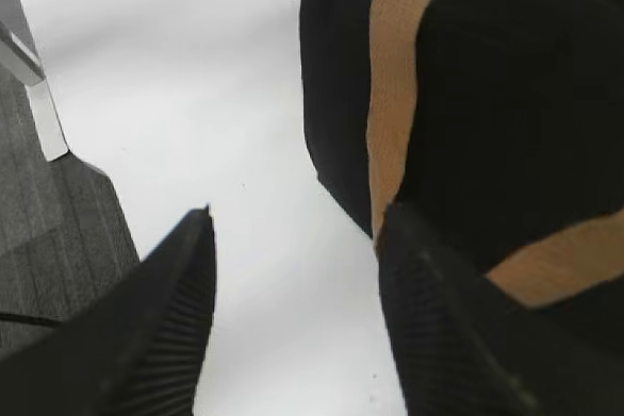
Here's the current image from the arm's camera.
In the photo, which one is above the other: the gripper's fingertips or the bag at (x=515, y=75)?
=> The bag at (x=515, y=75)
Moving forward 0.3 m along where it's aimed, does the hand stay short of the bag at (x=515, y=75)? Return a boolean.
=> False
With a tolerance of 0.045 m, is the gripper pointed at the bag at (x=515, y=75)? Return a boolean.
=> False
